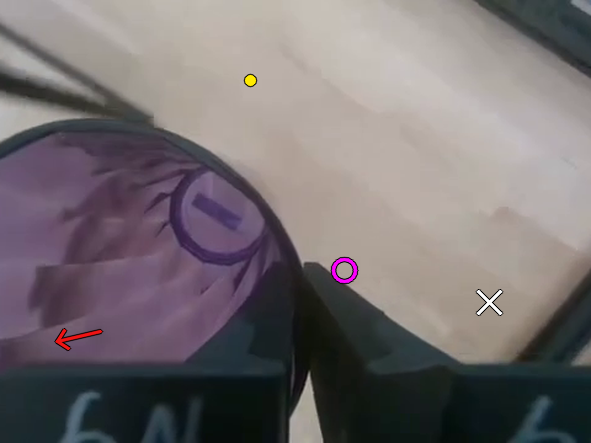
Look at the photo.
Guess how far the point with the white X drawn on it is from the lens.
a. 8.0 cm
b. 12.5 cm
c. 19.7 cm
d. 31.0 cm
d. 31.0 cm
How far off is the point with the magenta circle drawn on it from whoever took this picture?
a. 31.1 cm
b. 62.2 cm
a. 31.1 cm
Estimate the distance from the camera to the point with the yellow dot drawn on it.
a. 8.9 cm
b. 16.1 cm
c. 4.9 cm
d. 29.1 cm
d. 29.1 cm
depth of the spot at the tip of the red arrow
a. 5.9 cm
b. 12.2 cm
b. 12.2 cm
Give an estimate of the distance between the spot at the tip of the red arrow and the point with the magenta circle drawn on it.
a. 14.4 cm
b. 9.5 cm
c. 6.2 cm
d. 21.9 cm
d. 21.9 cm
